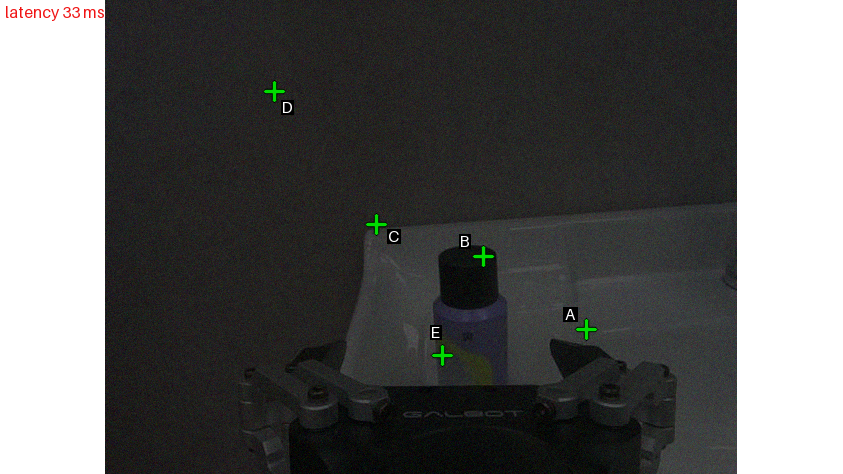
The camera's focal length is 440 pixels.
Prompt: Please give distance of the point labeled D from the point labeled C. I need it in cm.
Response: 17

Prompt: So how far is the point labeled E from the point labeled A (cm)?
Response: 20

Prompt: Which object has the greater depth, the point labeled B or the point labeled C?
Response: point labeled C

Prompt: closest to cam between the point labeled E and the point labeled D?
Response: point labeled E

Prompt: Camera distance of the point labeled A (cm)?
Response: 40

